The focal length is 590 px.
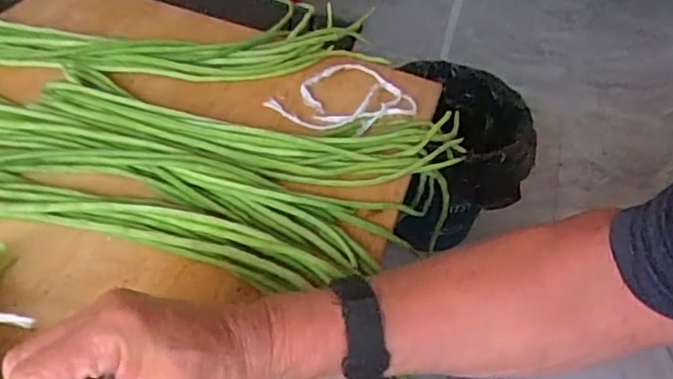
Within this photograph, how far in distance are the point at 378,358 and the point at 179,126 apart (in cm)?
29.3

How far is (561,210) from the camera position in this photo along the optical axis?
1285 millimetres

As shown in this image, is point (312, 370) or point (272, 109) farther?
point (272, 109)

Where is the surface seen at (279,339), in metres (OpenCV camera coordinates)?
(-0.032, 0.083, 0.326)

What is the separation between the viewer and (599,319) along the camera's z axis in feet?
1.154

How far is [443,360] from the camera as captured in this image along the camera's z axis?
354 millimetres

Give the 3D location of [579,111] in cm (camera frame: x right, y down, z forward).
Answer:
(64.8, -20.8, 157.6)

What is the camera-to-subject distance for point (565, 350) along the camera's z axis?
353mm

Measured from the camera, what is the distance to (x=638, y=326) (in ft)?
1.159

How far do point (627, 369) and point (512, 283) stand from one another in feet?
0.406

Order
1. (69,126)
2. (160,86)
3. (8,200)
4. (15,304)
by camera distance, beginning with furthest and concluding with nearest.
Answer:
(160,86), (69,126), (8,200), (15,304)

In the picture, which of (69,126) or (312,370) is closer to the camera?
(312,370)

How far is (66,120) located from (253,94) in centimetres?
18.3

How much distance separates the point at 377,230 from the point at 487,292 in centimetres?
15.8

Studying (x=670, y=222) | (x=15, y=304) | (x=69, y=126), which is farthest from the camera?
(x=69, y=126)

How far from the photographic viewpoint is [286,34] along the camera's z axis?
685mm

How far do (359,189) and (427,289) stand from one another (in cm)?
18.7

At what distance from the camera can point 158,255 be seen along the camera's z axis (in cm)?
44.4

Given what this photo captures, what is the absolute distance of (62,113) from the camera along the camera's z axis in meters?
0.526

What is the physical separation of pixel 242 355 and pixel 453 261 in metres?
0.142

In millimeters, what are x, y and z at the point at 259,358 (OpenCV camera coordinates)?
(-42, 92, 319)

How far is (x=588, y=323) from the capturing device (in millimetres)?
351

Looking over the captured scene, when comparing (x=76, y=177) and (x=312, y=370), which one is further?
(x=76, y=177)
